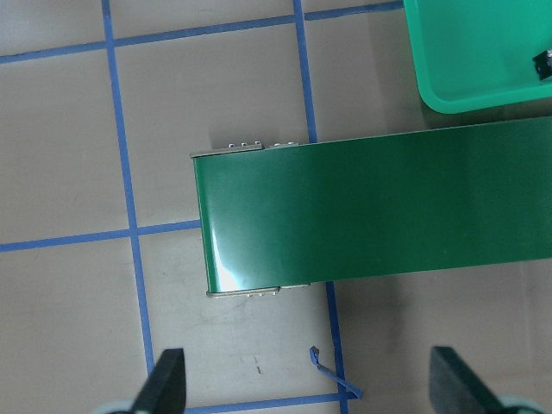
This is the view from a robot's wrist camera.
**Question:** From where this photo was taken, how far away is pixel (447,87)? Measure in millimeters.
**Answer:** Roughly 491 millimeters from the viewpoint.

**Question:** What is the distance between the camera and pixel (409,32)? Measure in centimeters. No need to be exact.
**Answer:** 46 centimeters, roughly.

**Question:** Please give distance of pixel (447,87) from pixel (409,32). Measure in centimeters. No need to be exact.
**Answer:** roughly 8 centimeters

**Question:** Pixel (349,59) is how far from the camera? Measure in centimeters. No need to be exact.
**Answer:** I'd say 50 centimeters.

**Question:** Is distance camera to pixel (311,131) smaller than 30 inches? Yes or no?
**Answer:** Yes

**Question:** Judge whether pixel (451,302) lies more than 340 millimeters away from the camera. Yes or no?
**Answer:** Yes

